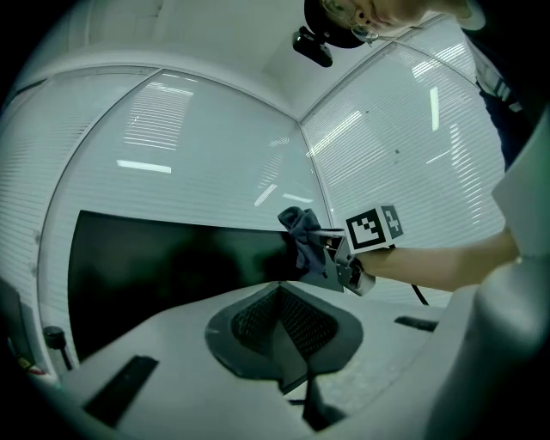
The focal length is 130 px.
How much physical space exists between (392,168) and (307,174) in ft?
1.709

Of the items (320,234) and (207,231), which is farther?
(320,234)

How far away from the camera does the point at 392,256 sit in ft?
0.511

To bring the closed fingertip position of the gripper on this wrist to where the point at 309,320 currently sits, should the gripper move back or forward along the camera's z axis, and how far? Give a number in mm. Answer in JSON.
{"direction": "back", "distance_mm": 47}

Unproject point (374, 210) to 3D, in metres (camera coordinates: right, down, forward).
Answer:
(0.146, -0.011, 0.166)

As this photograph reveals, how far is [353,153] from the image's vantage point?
70.7 cm

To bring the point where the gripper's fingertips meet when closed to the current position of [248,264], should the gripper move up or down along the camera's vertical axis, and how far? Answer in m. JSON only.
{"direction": "down", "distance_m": 0.035}

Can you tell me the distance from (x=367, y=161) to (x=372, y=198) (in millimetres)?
233

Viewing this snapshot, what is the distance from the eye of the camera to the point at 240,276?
21.5 cm

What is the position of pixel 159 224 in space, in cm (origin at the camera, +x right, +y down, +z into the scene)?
(-18.4, 1.1, 16.3)

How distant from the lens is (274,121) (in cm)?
88.7

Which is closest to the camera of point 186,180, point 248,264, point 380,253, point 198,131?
point 380,253

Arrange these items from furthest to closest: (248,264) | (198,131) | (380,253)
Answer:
(198,131), (248,264), (380,253)

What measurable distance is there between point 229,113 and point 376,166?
0.918 m

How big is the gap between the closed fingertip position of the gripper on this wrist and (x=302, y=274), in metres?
0.214

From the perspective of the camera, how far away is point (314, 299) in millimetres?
70

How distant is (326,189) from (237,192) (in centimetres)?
62.8

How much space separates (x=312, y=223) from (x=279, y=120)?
1.044 meters

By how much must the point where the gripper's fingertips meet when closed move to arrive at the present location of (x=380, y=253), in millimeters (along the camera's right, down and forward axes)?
(159, 4, 62)

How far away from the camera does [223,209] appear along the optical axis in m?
0.444

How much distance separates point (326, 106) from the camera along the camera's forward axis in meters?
0.882

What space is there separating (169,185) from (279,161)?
0.575 m

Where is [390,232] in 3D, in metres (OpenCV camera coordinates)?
(0.166, 0.022, 0.151)

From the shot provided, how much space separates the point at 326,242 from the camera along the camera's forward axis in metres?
0.260

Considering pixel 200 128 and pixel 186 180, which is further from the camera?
pixel 200 128

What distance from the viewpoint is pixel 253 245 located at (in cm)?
25.3

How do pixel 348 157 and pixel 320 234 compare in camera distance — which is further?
pixel 348 157
